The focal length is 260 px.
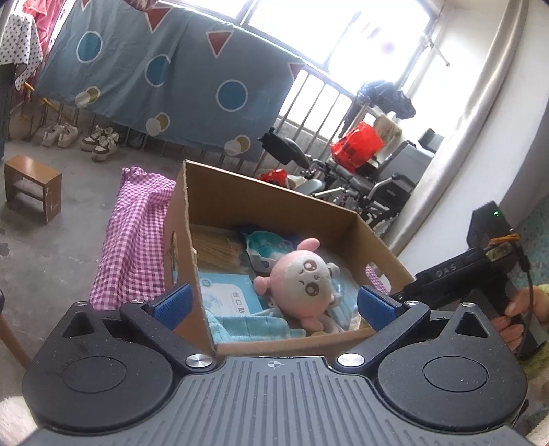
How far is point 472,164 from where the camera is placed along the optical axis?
88.2 centimetres

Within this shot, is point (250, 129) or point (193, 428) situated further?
point (250, 129)

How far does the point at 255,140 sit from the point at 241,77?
45.5 centimetres

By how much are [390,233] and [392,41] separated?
5.685 feet

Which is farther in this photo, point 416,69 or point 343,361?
point 416,69

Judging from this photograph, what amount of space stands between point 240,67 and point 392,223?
131.1cm

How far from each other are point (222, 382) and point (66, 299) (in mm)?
832

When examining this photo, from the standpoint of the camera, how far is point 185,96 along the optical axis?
139.8cm

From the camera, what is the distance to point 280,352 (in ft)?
0.54

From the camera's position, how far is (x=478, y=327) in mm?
67

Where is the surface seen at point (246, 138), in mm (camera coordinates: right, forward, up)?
(-198, 1677, 600)

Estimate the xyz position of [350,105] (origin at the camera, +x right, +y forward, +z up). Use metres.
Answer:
(0.565, 1.741, 0.914)

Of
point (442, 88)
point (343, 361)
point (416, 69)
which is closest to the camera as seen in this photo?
point (343, 361)

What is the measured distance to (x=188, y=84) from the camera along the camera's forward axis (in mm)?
1357

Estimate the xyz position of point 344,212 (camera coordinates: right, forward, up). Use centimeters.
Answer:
(13.7, 50.1, 2.7)

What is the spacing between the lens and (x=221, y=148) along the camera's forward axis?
1674 mm

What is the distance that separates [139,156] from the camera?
1.47 m

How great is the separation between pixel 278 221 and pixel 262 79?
138.2 cm

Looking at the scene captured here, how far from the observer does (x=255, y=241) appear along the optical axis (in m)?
0.39

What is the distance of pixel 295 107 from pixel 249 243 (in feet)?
5.17

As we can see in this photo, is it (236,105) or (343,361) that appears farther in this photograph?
(236,105)

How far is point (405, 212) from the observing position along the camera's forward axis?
1.23 meters

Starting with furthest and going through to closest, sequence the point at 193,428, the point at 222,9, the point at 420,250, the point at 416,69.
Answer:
the point at 416,69 → the point at 222,9 → the point at 420,250 → the point at 193,428
